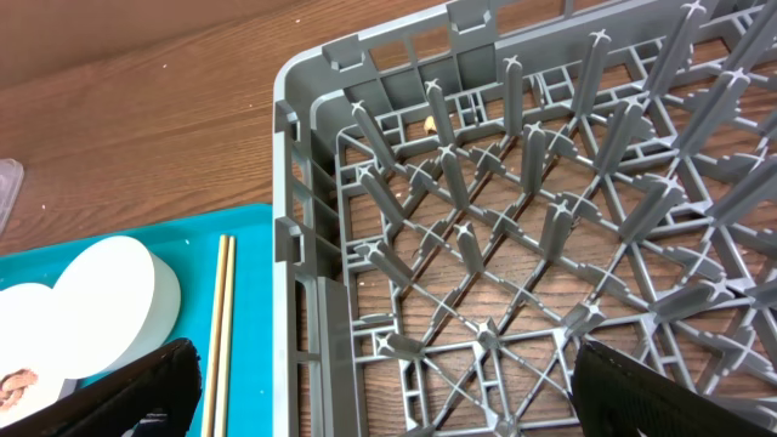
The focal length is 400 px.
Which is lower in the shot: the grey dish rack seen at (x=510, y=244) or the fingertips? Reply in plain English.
The fingertips are lower in the shot.

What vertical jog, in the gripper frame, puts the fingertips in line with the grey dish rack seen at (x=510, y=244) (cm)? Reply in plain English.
The gripper's vertical error to the grey dish rack seen at (x=510, y=244), expressed in its own frame, is 7.2 centimetres down.

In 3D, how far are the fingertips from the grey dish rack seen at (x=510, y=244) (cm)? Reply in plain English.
The straight-line distance between the gripper tips and the grey dish rack seen at (x=510, y=244) is 22.5 centimetres.

